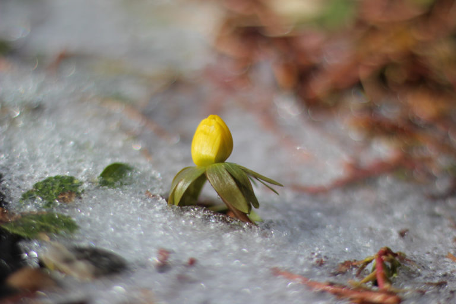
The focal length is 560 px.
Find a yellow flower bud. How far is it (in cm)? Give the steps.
Position in the image: (211, 142)
Opposite edges: (204, 165), (218, 116)
Size in pixels = √((218 - 204)² + (165 - 116)²) = 51 px
Actual size ≈ 1.7 cm
Depth = focal length × actual size / size in pixels = 560 × 1.7 / 51 = 18.7 cm
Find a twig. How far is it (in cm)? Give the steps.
Position in the image: (360, 174)
Opposite edges: (294, 189), (412, 162)
Size in pixels = √((412 - 294)² + (189 - 162)²) = 121 px
Actual size ≈ 5.8 cm
Depth = focal length × actual size / size in pixels = 560 × 5.8 / 121 = 26.8 cm
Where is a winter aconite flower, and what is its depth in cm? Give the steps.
Position in the image: (217, 172)
Opposite edges: (194, 135), (251, 222)
Size in pixels = √((251 - 194)² + (222 - 135)²) = 104 px
Actual size ≈ 3.5 cm
Depth = focal length × actual size / size in pixels = 560 × 3.5 / 104 = 18.8 cm
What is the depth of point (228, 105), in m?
0.320
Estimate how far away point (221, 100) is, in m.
0.325
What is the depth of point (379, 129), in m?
0.301
